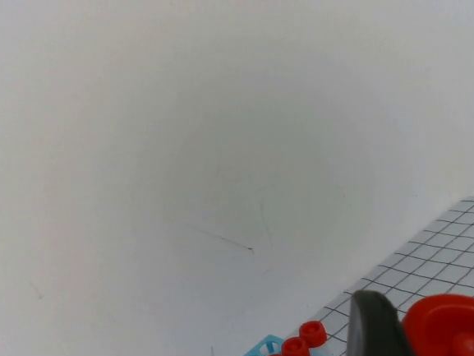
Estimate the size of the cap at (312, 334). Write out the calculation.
Physical size ≈ 3.0 cm
Edge pixels: (308, 321), (317, 346)
Size in pixels = √((317 − 308)² + (346 − 321)²) = 27 px
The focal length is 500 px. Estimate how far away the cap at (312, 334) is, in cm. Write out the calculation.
Distance = focal length × physical size / size in pixels = 500 × 3.0 / 27 = 55.6 cm
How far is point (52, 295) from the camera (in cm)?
52.8
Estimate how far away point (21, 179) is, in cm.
49.4
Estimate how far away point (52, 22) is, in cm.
49.0
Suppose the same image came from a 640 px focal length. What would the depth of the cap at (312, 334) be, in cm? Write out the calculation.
Distance = focal length × physical size / size in pixels = 640 × 3.0 / 27 = 71.1 cm
